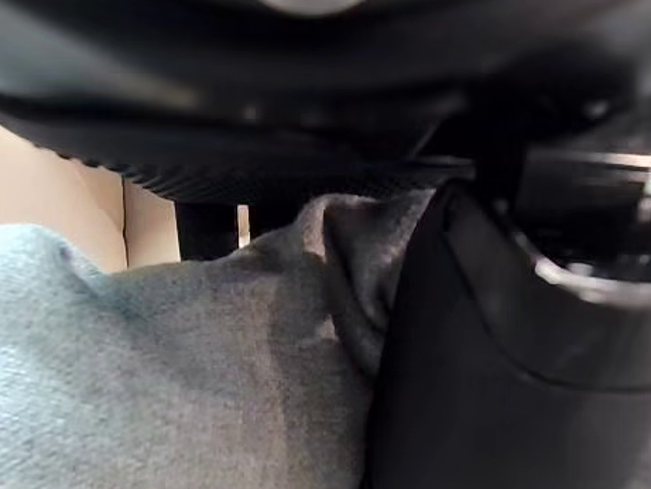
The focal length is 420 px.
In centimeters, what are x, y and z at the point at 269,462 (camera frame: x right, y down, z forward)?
(-0.9, 3.4, 6.2)

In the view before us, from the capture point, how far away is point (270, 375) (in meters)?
0.065

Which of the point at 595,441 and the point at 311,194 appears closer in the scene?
the point at 595,441

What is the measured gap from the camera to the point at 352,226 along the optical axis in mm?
75

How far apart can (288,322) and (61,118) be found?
0.043 meters

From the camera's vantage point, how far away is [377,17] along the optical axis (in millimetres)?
49

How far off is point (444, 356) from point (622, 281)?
0.024 meters

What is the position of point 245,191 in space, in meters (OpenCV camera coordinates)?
(-0.014, -0.009, 0.073)

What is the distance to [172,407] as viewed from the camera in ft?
0.191

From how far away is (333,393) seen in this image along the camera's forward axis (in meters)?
0.068

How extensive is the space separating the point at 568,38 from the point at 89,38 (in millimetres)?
54

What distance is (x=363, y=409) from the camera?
68 mm

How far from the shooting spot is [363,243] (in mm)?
73

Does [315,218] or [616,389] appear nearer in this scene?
[616,389]

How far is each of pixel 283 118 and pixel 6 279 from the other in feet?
0.155

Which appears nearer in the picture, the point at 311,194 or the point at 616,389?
the point at 616,389

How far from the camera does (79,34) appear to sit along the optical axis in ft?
0.159

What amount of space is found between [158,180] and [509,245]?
55 millimetres

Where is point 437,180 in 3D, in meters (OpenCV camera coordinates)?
(0.019, -0.011, 0.074)

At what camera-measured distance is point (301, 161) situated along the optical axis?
6.6cm
